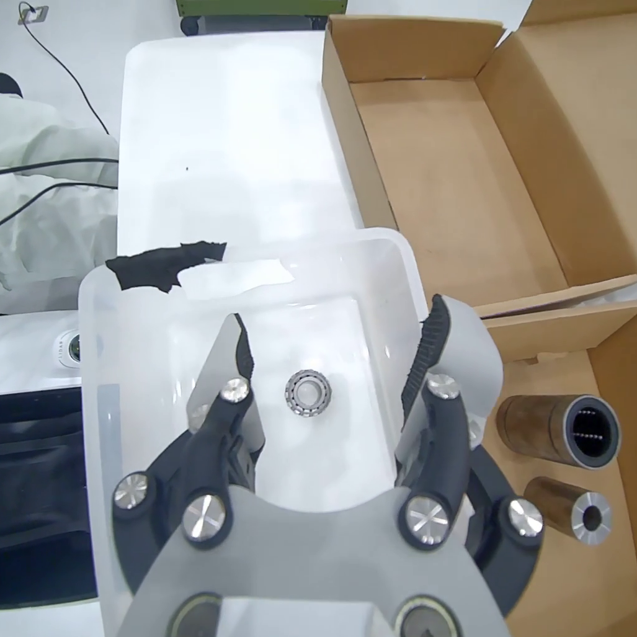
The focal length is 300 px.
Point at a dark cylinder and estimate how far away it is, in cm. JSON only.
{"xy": [554, 417], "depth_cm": 19.8}
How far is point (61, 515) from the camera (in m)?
0.448
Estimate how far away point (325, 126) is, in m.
0.320
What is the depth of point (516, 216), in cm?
31.0
